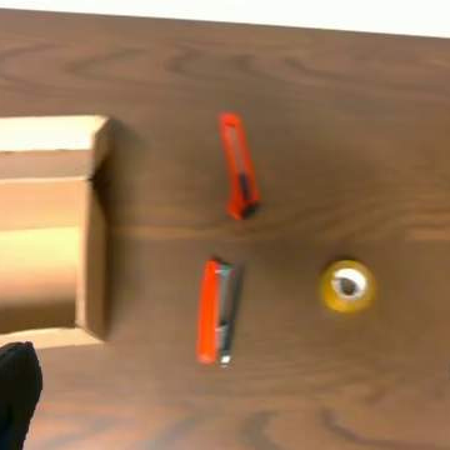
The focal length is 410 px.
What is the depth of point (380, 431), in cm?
40.8
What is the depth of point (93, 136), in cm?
44.9
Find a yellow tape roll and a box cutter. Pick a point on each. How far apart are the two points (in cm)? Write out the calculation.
Yellow tape roll: at (348, 279), depth ≈ 46.3 cm
Box cutter: at (223, 280), depth ≈ 44.9 cm
Offset across the image ≈ 14.2 cm
Depth offset = 46.3 - 44.9 = 1.4 cm
Total distance = sqrt(offset across the image^2 + depth offset^2) = sqrt(14.2^2 + 1.4^2) = 14.3 cm
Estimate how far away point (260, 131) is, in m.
0.54
